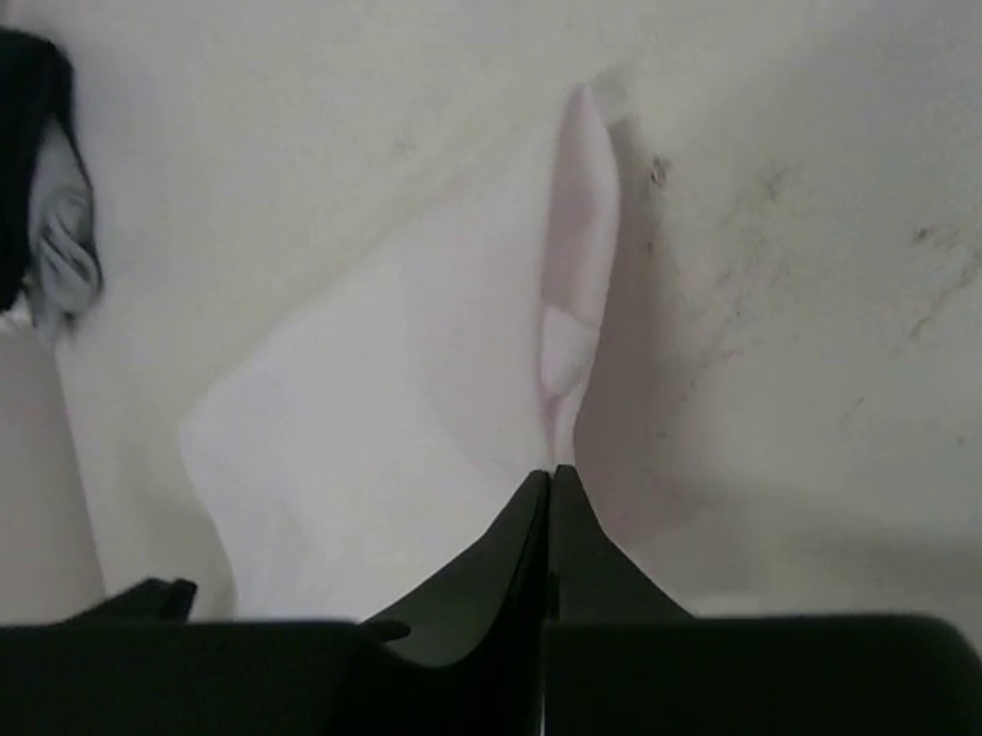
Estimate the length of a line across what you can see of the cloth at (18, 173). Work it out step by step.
Physical span ≈ 18.7 cm
Endpoints: (18, 33), (18, 297)
Span in the image = 297 - 33 = 264 px
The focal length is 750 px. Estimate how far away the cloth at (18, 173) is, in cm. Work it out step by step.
Distance = focal length * physical span / span in the image = 750 * 18.7 / 264 = 53.1 cm
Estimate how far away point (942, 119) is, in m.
0.142
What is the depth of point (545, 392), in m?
0.218
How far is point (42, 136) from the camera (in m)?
0.534
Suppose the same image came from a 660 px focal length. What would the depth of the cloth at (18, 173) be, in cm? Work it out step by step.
Distance = focal length * physical span / span in the image = 660 * 18.7 / 264 = 46.8 cm
